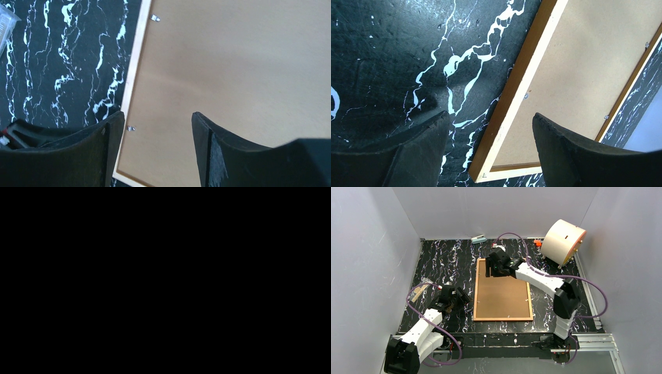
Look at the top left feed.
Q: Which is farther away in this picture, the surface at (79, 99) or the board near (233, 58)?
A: surface at (79, 99)
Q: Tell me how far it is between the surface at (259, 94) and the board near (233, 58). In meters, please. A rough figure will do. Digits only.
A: 0.07
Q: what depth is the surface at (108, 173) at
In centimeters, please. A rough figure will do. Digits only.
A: 11
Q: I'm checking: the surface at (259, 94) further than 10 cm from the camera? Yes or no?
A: Yes
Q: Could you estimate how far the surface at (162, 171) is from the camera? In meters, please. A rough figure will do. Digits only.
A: 0.32
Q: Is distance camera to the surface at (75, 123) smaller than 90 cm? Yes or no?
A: Yes
